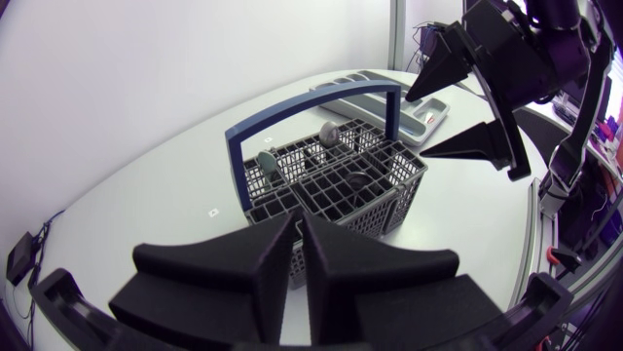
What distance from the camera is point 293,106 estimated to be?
0.19 m

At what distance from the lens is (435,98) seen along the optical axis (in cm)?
59.4

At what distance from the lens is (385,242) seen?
0.30 meters

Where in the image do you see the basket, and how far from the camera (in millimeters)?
[331, 184], 244 millimeters

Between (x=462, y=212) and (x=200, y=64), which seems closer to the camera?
(x=462, y=212)

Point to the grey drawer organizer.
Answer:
(353,88)

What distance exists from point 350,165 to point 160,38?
23.72 inches

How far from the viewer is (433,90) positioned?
0.608 ft

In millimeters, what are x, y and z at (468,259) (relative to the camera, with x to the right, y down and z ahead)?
(262, 159, 247)

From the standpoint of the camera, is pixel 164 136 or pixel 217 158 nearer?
pixel 217 158

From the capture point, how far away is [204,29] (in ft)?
1.76

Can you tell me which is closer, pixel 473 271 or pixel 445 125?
pixel 473 271

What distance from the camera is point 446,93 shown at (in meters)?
0.72

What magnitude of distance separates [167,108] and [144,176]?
0.736 ft

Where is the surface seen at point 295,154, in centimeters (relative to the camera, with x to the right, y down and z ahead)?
(-0.9, -0.6, 29.2)

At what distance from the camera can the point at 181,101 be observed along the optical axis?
594 mm

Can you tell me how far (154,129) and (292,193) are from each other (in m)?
0.56

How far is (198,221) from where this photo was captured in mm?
359

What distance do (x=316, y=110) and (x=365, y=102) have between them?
0.477ft
